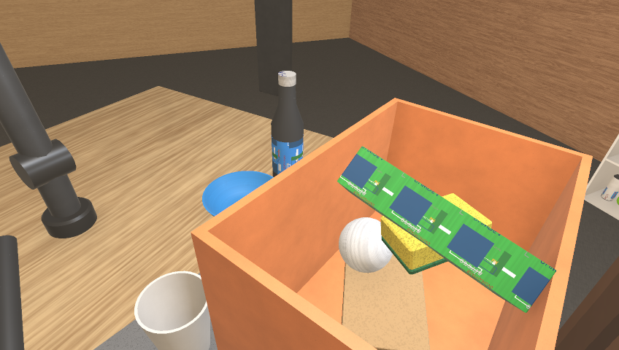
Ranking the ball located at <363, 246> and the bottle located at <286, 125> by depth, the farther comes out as the bottle.
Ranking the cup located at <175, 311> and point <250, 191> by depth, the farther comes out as point <250, 191>.
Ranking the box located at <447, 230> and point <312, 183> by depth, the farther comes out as point <312, 183>.
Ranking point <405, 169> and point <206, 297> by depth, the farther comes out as point <405, 169>.
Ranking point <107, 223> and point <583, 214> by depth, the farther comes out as point <583, 214>.
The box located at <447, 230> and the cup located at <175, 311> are 34.1 centimetres apart.
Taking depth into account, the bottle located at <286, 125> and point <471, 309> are 40.3 centimetres apart.
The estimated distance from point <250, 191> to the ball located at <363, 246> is 33.8 centimetres.
